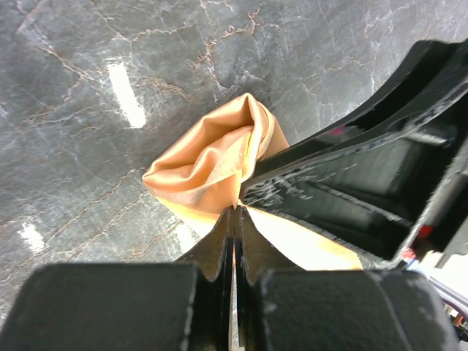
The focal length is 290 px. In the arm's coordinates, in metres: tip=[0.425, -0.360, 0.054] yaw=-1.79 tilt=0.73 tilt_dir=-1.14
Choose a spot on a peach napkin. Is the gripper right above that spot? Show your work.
Peach napkin: pixel (195, 178)
Going straight down, the gripper lands at: (197, 182)
Offset right in the picture ≈ -0.013 m
Offset up in the picture ≈ 0.018 m
Picture right, in the arm's axes = (cos(yaw), sin(yaw)) = (cos(-1.79), sin(-1.79)) = (-0.217, -0.976)
Picture up, in the arm's axes = (-sin(yaw), cos(yaw)) = (0.976, -0.217)
Move = offset right × picture right + offset up × picture up = -0.013 × (-0.217, -0.976) + 0.018 × (0.976, -0.217) = (0.020, 0.009) m
Target = tip + move = (0.425, -0.360) + (0.020, 0.009) = (0.445, -0.351) m
Length of the move = √(0.020² + 0.009²) = 0.022 m
Lined up (within 0.02 m)? 0.022 ≥ 0.02, so no
